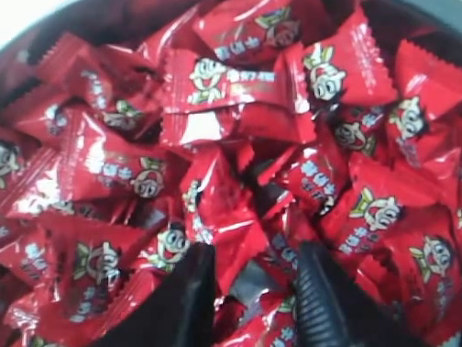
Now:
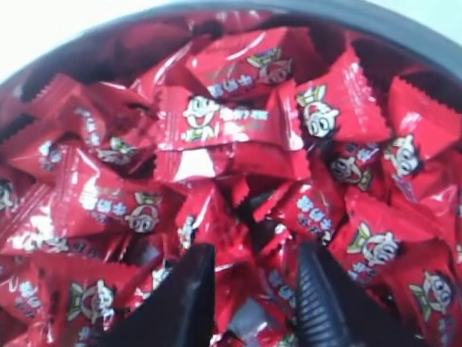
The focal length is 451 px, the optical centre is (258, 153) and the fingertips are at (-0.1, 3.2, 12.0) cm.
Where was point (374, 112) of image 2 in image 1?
[381, 74]
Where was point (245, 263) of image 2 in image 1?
[249, 226]
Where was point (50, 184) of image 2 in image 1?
[56, 148]
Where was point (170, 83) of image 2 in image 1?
[177, 46]
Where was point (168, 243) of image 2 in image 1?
[173, 207]
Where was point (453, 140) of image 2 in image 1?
[459, 100]
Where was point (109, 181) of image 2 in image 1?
[115, 145]
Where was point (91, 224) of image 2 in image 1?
[96, 189]
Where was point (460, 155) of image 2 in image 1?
out of view
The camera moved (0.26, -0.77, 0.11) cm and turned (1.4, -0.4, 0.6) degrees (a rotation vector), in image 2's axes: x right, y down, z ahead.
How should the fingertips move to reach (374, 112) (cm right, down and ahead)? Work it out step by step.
Same point in image 1: (381, 74)
Lens distortion: small
Without the rotation = (381, 74) rotated by (-1.4, 0.4, -0.6) degrees = (383, 84)
Shift in y = 84 - 112 = -28 px
Pixels from centre = 84 - 153 = -69 px
Depth = (focal length * move down - pixels from centre * move ahead) / shift = (451 * (-0.77) - (-69) * 0.11) / (-28) = (-347.27 - (-7.59)) / (-28) = -339.68 / (-28) = 12.1 cm
Right of the camera = (x - centre x) * depth / focal length = (374 - 258) * 12.1 / 451 = 3.1 cm
Down from the camera = (y - centre y) * depth / focal length = (112 - 153) * 12.1 / 451 = -1.1 cm
From the fingertips = (right, down, depth) - fingertips = (3.1, -1.1, 12.1) - (-0.1, 3.2, 12.0) = (3.2, -4.3, 0.1) cm
Between the fingers? no
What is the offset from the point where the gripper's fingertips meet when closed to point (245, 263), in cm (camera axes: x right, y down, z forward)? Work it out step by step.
Same point in image 1: (249, 226)
Lens distortion: small
Without the rotation = (249, 226) rotated by (-1.4, 0.4, -0.6) degrees = (253, 237)
Shift in y = 237 - 263 = -26 px
Pixels from centre = 237 - 153 = 84 px
Depth = (focal length * move down - pixels from centre * move ahead) / shift = (451 * (-0.77) - 84 * 0.11) / (-26) = (-347.27 - 9.24) / (-26) = -356.51 / (-26) = 13.7 cm
Right of the camera = (x - centre x) * depth / focal length = (245 - 258) * 13.7 / 451 = -0.4 cm
Down from the camera = (y - centre y) * depth / focal length = (263 - 153) * 13.7 / 451 = 3.3 cm
From the fingertips = (right, down, depth) - fingertips = (-0.4, 3.3, 13.7) - (-0.1, 3.2, 12.0) = (-0.3, 0.1, 1.7) cm
Between the fingers? no
